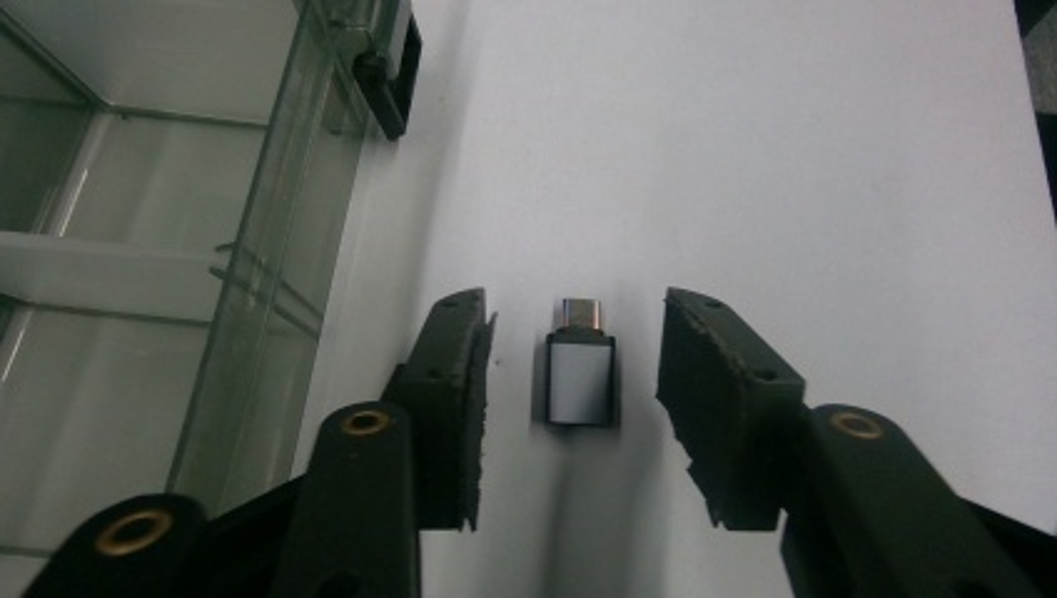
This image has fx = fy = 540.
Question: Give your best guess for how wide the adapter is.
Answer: I'd say 1.4 cm.

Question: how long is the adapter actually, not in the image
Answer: Around 2.6 cm, longest side.

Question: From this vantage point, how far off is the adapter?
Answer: That's 11.1 cm.

